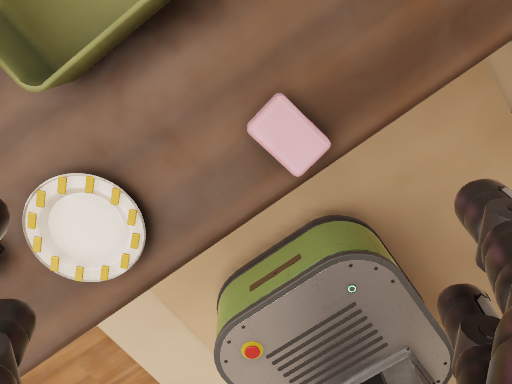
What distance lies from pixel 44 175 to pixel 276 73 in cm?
15.6

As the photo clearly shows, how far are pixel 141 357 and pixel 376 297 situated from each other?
2.388ft

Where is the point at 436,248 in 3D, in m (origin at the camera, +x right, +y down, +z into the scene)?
(0.481, 0.151, 1.132)

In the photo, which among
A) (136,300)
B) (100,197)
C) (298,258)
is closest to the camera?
(100,197)

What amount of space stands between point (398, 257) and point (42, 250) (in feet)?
3.341

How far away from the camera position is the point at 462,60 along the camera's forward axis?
0.249 m

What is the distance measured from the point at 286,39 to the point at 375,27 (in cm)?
5.1

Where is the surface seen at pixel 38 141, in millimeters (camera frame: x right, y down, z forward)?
(-131, -30, 256)

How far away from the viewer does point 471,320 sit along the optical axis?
0.122 m

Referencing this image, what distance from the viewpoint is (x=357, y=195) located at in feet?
3.509

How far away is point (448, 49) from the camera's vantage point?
9.69 inches

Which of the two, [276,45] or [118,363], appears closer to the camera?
[276,45]

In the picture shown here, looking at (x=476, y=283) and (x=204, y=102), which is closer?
(x=204, y=102)

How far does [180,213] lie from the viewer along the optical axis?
27.7 centimetres

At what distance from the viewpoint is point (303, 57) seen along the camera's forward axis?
24.5 centimetres

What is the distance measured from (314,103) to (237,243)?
875 millimetres

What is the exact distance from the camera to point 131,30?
8.83 inches

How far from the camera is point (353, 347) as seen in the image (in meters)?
0.925

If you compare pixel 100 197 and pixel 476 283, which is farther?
pixel 476 283

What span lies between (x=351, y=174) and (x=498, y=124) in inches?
14.41

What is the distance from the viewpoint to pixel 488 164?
41.45 inches

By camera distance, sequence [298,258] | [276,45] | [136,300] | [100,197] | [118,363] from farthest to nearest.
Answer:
[118,363] > [136,300] > [298,258] > [100,197] > [276,45]

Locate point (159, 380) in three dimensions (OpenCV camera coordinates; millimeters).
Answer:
(-287, 561, 1265)
